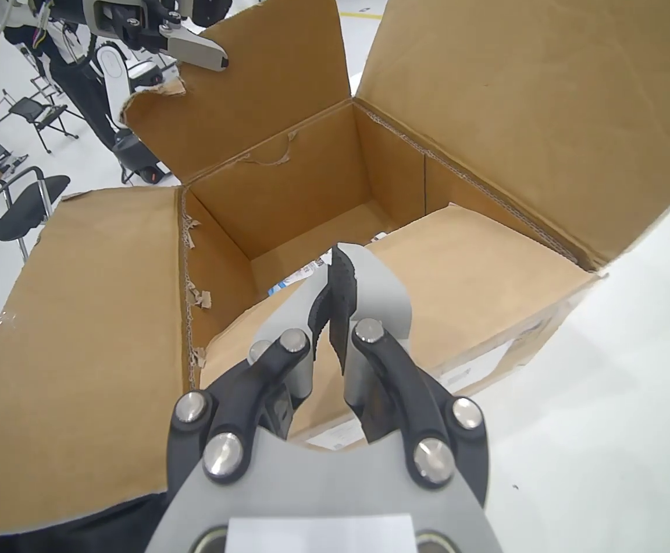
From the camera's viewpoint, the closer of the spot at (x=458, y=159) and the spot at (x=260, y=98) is the spot at (x=458, y=159).
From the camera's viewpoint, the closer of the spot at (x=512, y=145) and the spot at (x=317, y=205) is the spot at (x=512, y=145).
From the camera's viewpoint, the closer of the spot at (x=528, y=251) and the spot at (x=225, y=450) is the spot at (x=225, y=450).
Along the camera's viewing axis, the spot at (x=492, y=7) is 17 cm out.
